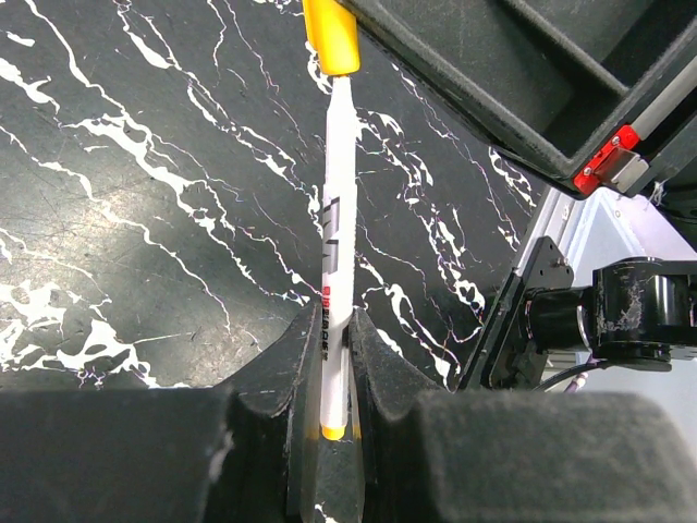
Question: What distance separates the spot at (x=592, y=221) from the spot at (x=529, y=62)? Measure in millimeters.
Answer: 532 millimetres

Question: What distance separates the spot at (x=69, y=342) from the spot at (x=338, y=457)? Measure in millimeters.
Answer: 180 millimetres

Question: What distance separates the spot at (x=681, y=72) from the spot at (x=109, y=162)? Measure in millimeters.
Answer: 251 millimetres

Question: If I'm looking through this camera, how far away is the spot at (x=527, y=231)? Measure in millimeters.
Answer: 467 millimetres

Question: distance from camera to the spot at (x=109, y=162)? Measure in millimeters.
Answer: 236 millimetres

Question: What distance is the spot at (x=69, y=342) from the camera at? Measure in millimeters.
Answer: 213 millimetres

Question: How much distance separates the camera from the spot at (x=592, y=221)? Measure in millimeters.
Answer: 562 millimetres

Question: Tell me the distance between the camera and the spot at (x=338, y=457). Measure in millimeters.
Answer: 290 millimetres

